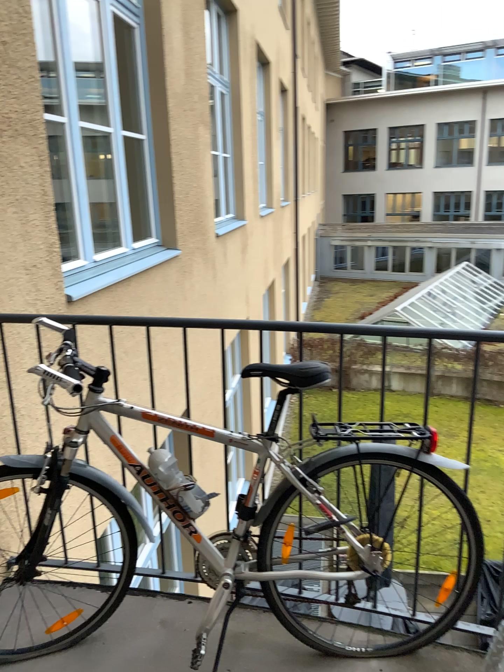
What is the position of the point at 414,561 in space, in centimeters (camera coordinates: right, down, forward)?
(50, 72, 172)

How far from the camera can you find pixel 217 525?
5.72 feet

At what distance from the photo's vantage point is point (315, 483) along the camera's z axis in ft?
5.98

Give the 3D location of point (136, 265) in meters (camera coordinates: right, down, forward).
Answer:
(-0.74, -0.41, 3.63)

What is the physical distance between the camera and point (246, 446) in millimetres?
1644

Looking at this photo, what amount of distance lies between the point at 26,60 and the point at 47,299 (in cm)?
95

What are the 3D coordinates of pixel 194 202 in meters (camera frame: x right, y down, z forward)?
(-0.49, -1.10, 4.85)

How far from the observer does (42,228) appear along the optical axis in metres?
2.36

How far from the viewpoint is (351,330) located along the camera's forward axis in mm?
1692

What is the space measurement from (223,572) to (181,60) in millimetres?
4071

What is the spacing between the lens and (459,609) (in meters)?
1.72

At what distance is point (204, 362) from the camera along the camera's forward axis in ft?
6.01

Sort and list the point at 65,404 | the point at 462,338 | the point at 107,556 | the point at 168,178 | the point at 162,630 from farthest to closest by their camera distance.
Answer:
1. the point at 168,178
2. the point at 65,404
3. the point at 107,556
4. the point at 162,630
5. the point at 462,338

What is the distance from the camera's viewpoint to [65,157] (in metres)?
3.05

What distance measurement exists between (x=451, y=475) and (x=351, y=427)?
33 centimetres

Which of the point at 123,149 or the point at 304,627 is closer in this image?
the point at 304,627

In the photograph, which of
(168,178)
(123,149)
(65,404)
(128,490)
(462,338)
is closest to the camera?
(462,338)

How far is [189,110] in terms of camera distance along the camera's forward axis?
184 inches

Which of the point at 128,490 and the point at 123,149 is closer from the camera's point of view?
the point at 128,490

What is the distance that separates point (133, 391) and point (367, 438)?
2183 mm

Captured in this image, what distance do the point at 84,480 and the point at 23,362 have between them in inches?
28.1

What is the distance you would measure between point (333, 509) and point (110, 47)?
342cm

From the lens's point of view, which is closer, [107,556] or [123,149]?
[107,556]
